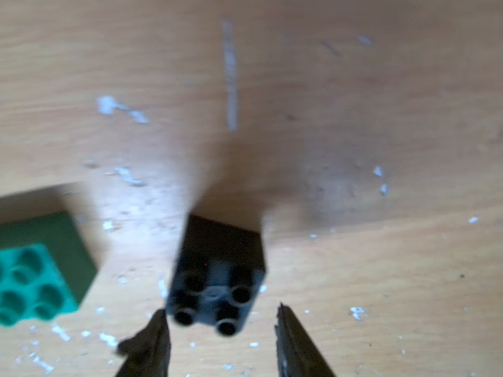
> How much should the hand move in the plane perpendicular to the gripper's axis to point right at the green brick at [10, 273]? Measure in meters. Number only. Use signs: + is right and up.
-0.068, 0.018
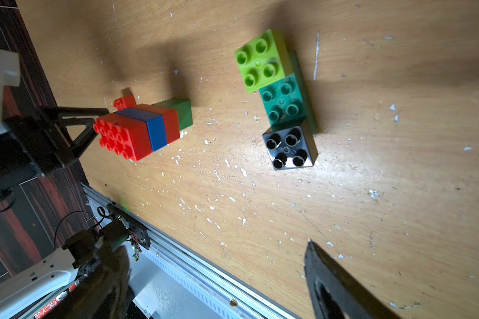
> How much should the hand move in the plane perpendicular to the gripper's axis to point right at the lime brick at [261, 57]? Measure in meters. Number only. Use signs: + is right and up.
0.033, 0.077
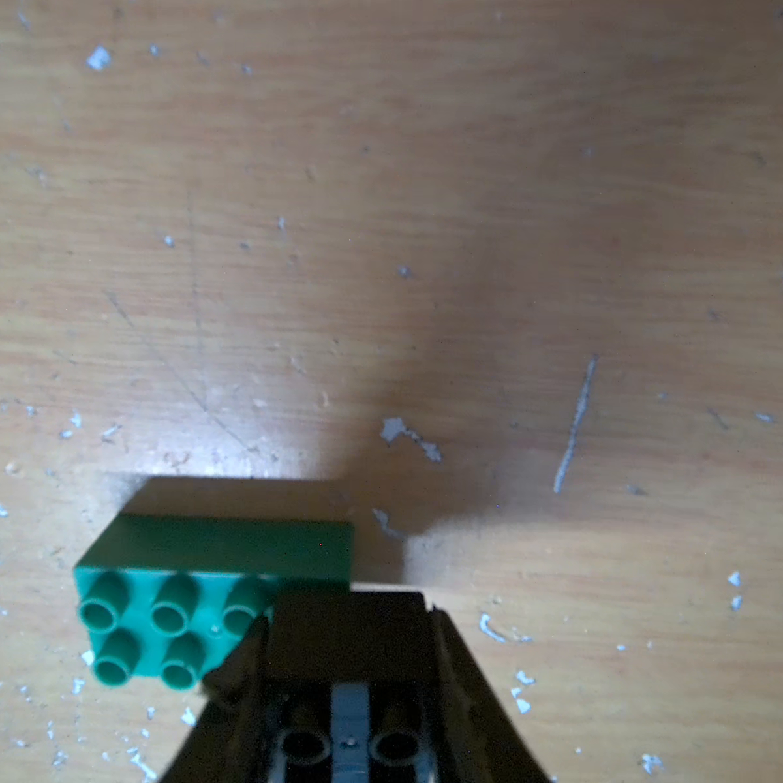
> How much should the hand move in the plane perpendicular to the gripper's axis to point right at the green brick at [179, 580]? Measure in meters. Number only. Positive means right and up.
-0.035, 0.010
